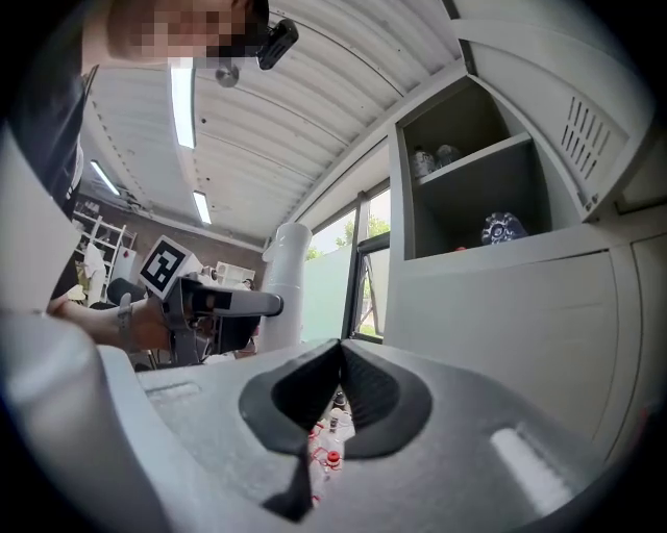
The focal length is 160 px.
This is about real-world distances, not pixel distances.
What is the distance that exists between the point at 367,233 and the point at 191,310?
5.008 feet

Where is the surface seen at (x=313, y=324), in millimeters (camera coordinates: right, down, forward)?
(-292, 780, 1935)

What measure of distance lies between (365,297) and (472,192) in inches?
48.29

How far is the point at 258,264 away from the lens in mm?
4070

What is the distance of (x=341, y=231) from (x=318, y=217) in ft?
1.91

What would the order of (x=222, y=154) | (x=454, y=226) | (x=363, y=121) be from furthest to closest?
(x=222, y=154), (x=363, y=121), (x=454, y=226)

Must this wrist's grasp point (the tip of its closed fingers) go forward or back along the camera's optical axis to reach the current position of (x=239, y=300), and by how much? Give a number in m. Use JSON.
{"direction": "forward", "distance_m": 0.054}

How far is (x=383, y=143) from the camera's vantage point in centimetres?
112.9

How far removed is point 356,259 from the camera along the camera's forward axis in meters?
1.45

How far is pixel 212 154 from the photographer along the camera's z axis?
5.077 feet

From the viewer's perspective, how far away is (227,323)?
192 millimetres

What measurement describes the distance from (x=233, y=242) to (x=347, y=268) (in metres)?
3.61

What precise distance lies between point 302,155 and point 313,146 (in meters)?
0.20

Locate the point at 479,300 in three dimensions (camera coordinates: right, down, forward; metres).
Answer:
(0.155, 0.040, 0.133)

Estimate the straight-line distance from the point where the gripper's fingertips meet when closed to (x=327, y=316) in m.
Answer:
1.69

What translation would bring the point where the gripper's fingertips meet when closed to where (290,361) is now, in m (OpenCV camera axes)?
(-0.016, -0.004, -0.036)

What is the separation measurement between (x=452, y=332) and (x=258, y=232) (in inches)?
171.14

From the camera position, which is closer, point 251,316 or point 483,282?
point 483,282

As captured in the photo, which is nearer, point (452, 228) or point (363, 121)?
point (452, 228)

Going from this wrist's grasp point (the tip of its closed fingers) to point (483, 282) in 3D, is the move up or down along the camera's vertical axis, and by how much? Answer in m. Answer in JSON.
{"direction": "up", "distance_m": 0.032}

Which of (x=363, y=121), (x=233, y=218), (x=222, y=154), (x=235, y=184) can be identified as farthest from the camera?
(x=233, y=218)

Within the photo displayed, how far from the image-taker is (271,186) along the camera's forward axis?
86.29 inches

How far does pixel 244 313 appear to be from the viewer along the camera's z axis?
16.1cm

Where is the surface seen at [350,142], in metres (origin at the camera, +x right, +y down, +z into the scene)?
(0.152, -1.260, 1.395)

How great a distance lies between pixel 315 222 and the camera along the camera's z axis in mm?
2545

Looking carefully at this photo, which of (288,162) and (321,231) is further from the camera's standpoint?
(321,231)

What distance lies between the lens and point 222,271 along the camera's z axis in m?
3.61
